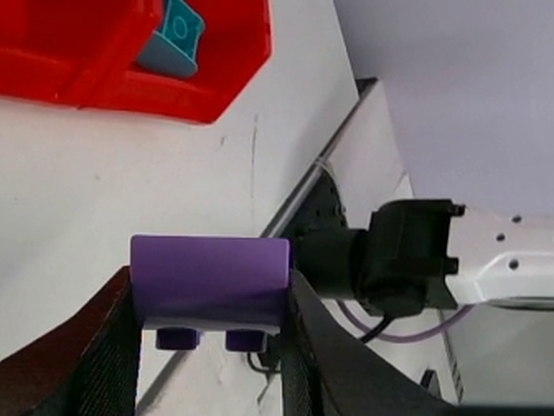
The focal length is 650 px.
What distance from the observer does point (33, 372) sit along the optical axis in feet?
0.278

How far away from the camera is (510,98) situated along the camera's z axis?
0.718 metres

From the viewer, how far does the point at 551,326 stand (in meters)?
1.001

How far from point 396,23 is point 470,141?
0.165m

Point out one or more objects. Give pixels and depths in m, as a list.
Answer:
- purple lego (208, 281): 0.125 m

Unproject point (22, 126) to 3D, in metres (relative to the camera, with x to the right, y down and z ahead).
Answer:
(-0.136, -0.043, 0.335)

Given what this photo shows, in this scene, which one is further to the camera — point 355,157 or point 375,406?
point 355,157

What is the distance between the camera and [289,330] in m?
0.118

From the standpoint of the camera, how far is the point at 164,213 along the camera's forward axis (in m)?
0.436

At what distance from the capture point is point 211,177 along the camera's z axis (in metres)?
0.485

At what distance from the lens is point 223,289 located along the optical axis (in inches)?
4.91

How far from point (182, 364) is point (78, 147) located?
16.8cm

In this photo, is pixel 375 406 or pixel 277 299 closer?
pixel 375 406

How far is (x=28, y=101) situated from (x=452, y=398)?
2.916 ft

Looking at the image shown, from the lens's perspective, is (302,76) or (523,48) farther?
(523,48)

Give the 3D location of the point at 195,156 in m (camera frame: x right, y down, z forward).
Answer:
(-0.060, -0.038, 0.467)

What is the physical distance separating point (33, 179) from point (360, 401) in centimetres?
30.1

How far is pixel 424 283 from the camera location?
479 mm
